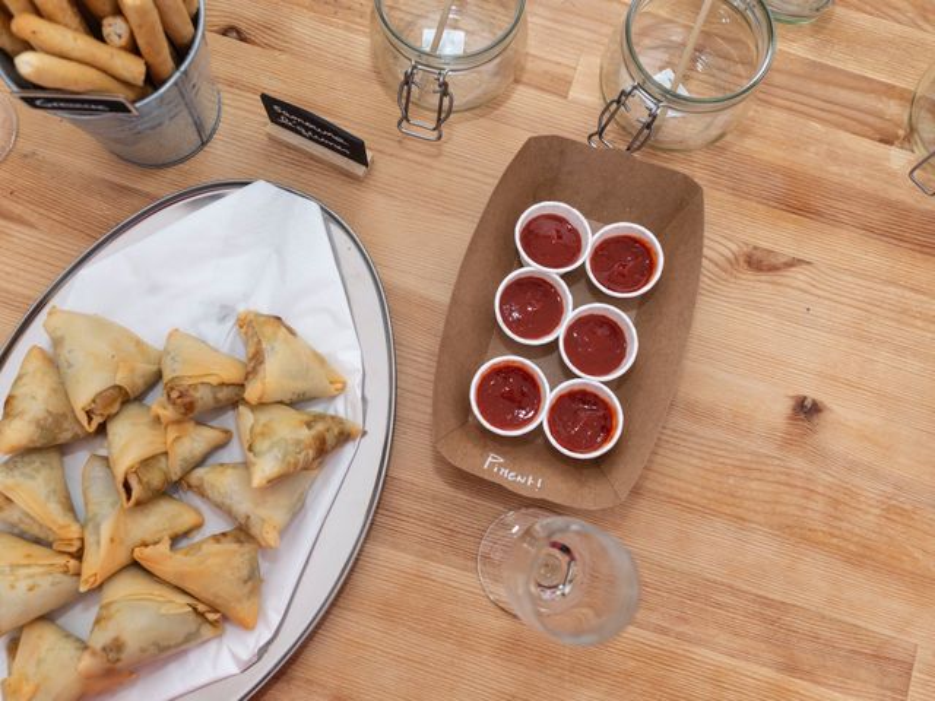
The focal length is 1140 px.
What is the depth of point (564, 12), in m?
0.84
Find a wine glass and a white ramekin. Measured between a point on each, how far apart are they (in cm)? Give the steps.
Wine glass: pixel (558, 576), depth: about 72.5 cm
White ramekin: pixel (598, 392), depth: about 75.8 cm
Difference in the image plane: about 11.9 cm
Depth difference = 75.8 - 72.5 = 3.3 cm
Distance = sqrt(difference in the image plane^2 + depth difference^2) = sqrt(11.9^2 + 3.3^2) = 12.3 cm
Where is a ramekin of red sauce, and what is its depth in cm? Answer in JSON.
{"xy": [583, 419], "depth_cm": 75.7}
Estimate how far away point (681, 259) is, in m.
0.78
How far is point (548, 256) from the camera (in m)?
0.78
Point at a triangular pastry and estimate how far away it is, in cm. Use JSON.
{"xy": [143, 624], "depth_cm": 69.4}
